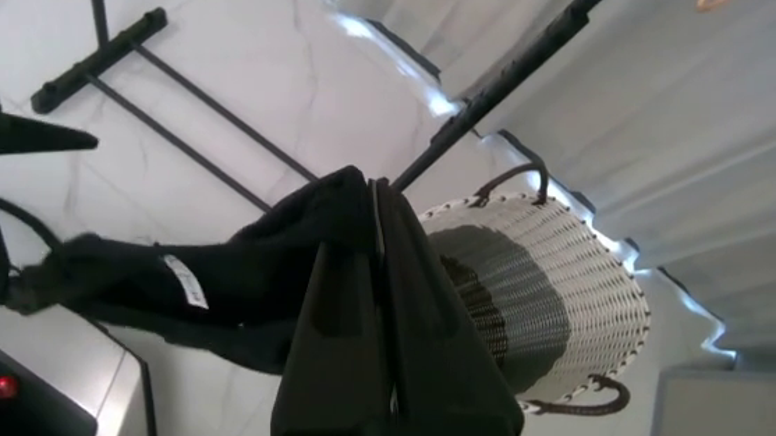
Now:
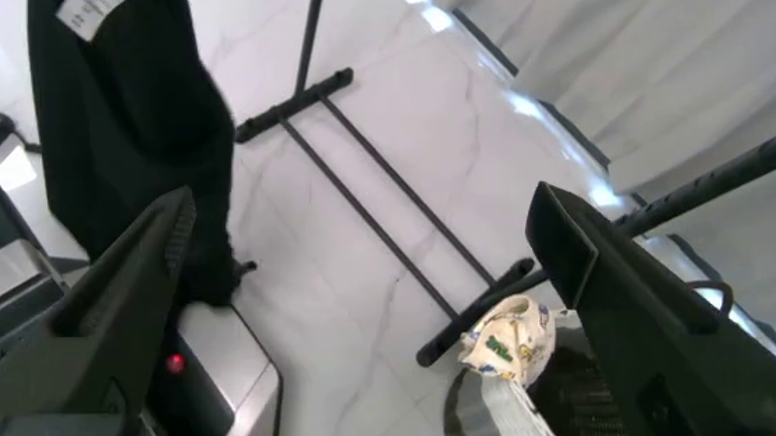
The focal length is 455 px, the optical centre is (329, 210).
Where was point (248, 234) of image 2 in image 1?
[78, 216]
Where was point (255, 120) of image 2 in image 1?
[57, 83]
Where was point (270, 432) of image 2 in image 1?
[145, 427]
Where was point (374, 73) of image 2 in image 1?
[190, 10]
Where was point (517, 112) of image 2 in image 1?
[349, 34]
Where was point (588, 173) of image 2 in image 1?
[424, 85]
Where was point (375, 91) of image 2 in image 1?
[196, 30]
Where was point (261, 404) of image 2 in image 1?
[126, 399]
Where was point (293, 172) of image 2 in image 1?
[118, 135]
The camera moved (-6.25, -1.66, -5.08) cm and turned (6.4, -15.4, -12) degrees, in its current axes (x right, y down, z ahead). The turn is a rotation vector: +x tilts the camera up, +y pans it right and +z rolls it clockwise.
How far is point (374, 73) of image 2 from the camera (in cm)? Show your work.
Match in image 1: (190, 10)
Lens distortion: small
Without the rotation = (190, 10) rotated by (-6.4, 15.4, 12) degrees = (354, 63)
Disparity in x = 354 - 374 = -20 px
Pixels from centre = 354 - 329 = 25 px
Depth = (focal length × move right - pixels from centre × move ahead) / disparity = (455 × (-6.25) - 25 × (-5.08)) / (-20) = (-2843.75 - (-127)) / (-20) = -2716.75 / (-20) = 135.8 cm
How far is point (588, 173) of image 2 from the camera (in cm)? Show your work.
Match in image 1: (424, 85)
Lens distortion: small
Without the rotation = (424, 85) rotated by (-6.4, 15.4, 12) degrees = (580, 166)
Disparity in x = 580 - 588 = -8 px, too small to triangulate
Depth ≈ 135.6 cm
